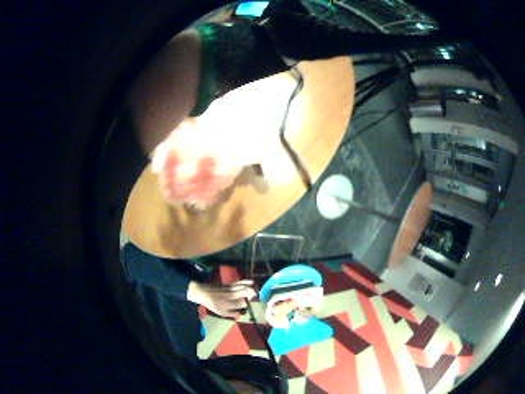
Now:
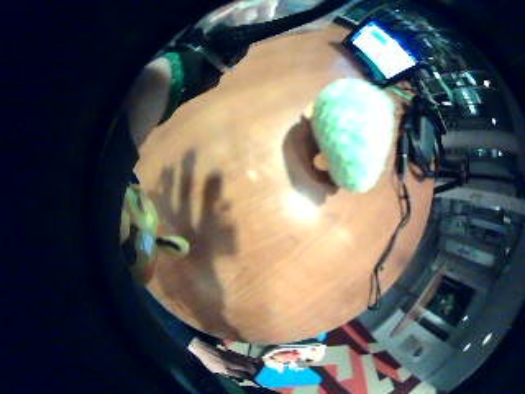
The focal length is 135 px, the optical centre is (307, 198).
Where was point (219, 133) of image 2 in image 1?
out of view
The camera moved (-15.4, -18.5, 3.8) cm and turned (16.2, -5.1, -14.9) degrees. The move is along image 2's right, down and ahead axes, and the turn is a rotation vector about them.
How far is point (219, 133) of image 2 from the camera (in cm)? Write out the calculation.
Match in image 1: out of view, so can't triangulate
Estimated depth ≈ 12.3 cm
